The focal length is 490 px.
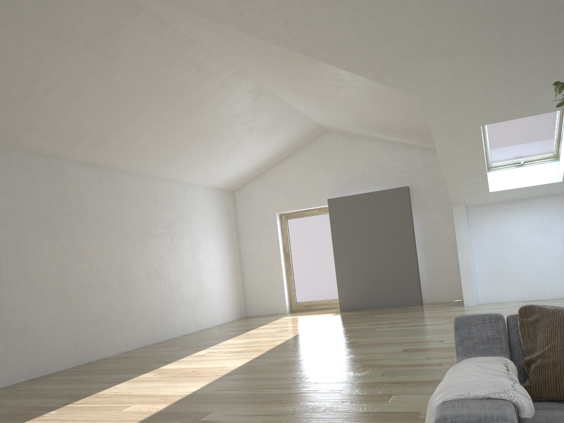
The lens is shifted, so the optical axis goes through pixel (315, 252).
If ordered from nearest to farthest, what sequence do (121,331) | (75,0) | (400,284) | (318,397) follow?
(318,397)
(75,0)
(121,331)
(400,284)

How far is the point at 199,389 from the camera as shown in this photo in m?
4.29

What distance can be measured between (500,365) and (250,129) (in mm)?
7376

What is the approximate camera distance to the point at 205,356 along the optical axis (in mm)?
6048

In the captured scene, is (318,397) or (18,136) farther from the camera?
(18,136)

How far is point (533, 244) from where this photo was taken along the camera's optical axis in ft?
26.0

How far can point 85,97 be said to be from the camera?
5.65 meters

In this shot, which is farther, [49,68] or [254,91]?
[254,91]

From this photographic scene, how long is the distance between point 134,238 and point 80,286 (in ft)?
4.34

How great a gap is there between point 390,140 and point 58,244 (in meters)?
6.05

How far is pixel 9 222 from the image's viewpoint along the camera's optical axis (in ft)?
18.9

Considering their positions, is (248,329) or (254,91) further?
(248,329)

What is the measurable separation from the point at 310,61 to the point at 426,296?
5.47 metres

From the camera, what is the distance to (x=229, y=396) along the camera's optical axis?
390cm

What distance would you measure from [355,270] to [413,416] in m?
6.65

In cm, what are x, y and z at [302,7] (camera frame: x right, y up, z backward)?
(-13, 229, -458)

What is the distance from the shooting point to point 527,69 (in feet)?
17.2

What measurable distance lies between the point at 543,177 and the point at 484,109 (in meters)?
2.27

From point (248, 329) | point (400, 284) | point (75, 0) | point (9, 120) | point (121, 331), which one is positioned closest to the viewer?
point (75, 0)

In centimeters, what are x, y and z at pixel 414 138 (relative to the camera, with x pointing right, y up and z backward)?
(172, 198, -854)

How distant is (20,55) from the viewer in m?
4.67

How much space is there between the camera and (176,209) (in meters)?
8.82

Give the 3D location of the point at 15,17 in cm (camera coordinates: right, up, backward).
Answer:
(-263, 205, -427)
